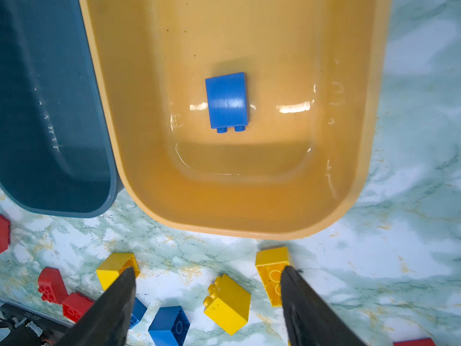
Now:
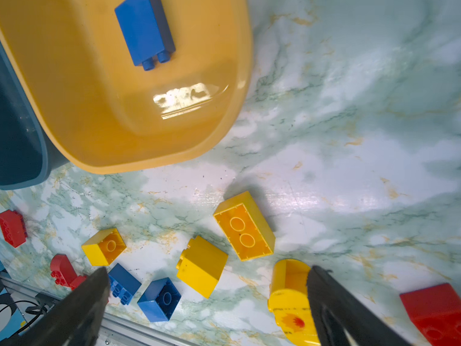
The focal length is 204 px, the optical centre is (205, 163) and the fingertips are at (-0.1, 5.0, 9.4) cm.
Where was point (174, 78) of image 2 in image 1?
[239, 142]
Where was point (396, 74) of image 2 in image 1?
[425, 188]
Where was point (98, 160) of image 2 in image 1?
[165, 212]
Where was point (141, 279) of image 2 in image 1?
[148, 304]
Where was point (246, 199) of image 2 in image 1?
[285, 254]
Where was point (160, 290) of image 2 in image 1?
[174, 319]
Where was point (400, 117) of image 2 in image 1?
[421, 217]
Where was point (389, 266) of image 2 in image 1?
[390, 321]
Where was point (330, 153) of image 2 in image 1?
[363, 230]
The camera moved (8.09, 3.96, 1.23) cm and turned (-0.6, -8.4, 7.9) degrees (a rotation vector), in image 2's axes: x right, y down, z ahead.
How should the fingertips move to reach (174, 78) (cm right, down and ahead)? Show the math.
Same point in image 1: (239, 142)
Lens distortion: small
Without the rotation = (239, 142) rotated by (0.6, 8.4, -7.9) degrees = (267, 132)
Parallax in x = 267 − 174 = 93 px
Pixels from centre = 267 − 205 = 62 px
Depth = (focal length × move right − pixels from centre × move ahead) / parallax = (204 × 8.09 − 62 × 1.23) / 93 = (1650.36 − 76.26) / 93 = 1574.1 / 93 = 16.9 cm
Right of the camera ≈ -2.7 cm
Down from the camera ≈ -6.7 cm
From the fingertips = (right, down, depth) − fingertips = (-2.7, -6.7, 16.9) − (-0.1, 5.0, 9.4) = (-2.6, -11.7, 7.5) cm
Between the fingers? no
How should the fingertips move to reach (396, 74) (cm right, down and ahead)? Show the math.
Same point in image 1: (425, 188)
Lens distortion: small
Without the rotation = (425, 188) rotated by (0.6, 8.4, -7.9) degrees = (504, 152)
Parallax in x = 504 − 396 = 108 px
Pixels from centre = 504 − 205 = 299 px
Depth = (focal length × move right − pixels from centre × move ahead) / parallax = (204 × 8.09 − 299 × 1.23) / 108 = (1650.36 − 367.77) / 108 = 1282.59 / 108 = 11.9 cm
Right of the camera ≈ 11.2 cm
Down from the camera ≈ -4.9 cm
From the fingertips = (right, down, depth) − fingertips = (11.2, -4.9, 11.9) − (-0.1, 5.0, 9.4) = (11.3, -9.9, 2.5) cm
Between the fingers? no
